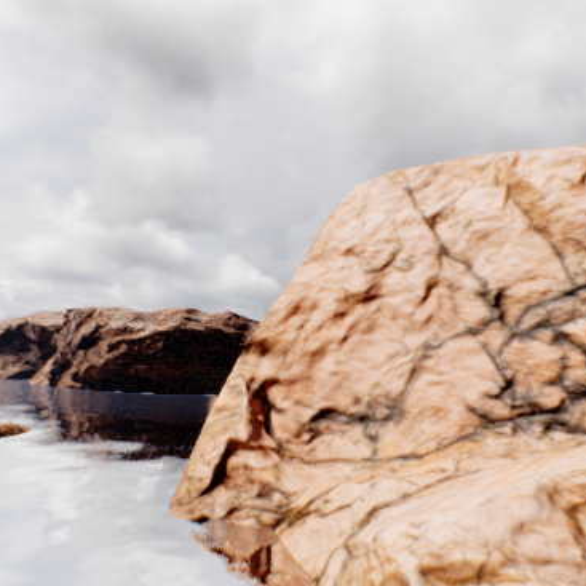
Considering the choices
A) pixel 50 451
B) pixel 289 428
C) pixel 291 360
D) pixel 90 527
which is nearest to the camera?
pixel 90 527

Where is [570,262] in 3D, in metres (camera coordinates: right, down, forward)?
(18.27, -1.93, 35.59)

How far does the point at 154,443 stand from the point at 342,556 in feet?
109

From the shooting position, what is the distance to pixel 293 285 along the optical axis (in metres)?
46.4

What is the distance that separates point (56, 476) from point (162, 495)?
9492 millimetres

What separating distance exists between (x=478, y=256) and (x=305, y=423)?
60.3ft

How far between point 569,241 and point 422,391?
46.0 ft

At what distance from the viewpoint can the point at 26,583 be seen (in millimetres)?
21583

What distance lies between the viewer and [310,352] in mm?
41985

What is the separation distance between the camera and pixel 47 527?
2787cm

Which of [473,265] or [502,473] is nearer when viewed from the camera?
[502,473]

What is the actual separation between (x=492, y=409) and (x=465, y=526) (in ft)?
58.5

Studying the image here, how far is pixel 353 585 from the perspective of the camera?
19.5 meters

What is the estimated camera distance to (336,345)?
4157cm

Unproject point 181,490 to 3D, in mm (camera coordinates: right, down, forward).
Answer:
(-7318, 12896, 32349)

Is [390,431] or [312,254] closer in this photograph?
[390,431]

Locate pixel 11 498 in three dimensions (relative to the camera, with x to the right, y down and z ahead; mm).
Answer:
(-18625, 13667, 32052)

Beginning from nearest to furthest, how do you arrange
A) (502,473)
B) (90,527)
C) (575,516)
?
(575,516)
(502,473)
(90,527)

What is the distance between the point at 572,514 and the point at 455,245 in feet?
92.2

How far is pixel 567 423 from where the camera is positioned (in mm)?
32054

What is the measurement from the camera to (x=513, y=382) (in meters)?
34.6

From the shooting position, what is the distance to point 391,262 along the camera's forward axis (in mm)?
43995

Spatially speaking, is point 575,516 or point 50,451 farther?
point 50,451
